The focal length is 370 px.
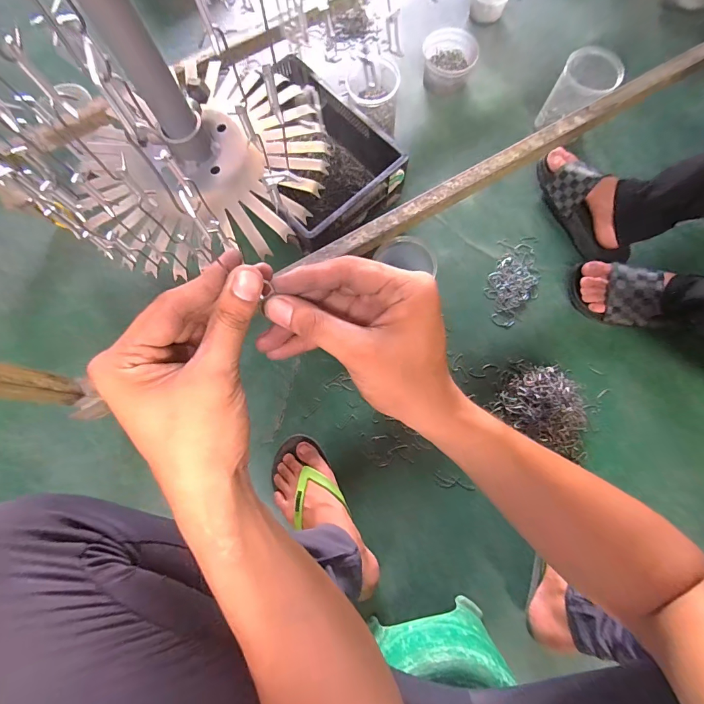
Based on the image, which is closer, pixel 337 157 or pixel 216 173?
pixel 216 173

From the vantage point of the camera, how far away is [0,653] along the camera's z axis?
0.627 ft

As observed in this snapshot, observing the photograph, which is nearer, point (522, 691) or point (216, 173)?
point (216, 173)

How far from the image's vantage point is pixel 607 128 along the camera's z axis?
73.8cm

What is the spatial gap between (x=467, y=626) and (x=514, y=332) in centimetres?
48.3

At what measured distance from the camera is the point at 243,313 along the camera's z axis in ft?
0.69

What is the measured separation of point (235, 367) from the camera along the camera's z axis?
204 millimetres

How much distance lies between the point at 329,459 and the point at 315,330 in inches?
18.73

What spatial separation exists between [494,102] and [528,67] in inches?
7.82

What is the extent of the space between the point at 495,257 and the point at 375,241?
0.29 metres

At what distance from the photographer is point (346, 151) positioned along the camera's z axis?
780 mm

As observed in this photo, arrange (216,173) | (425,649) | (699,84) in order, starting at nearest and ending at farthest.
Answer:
(216,173), (425,649), (699,84)

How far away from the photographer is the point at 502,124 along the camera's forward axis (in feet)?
2.56

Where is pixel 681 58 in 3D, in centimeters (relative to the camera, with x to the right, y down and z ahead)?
(57.9, -51.6, 65.3)

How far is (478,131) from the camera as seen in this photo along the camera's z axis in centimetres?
78.3

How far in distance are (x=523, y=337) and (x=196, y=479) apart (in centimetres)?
65.2

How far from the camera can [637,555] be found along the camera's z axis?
26.0 centimetres

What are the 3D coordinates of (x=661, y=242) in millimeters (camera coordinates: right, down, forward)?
(621, -220, 745)

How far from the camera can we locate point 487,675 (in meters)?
0.44

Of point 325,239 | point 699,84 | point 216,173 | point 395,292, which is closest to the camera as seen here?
point 395,292

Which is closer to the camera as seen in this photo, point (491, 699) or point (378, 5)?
point (491, 699)

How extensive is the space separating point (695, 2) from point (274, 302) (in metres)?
1.27

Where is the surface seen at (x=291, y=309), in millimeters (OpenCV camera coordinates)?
(-37, -26, 226)
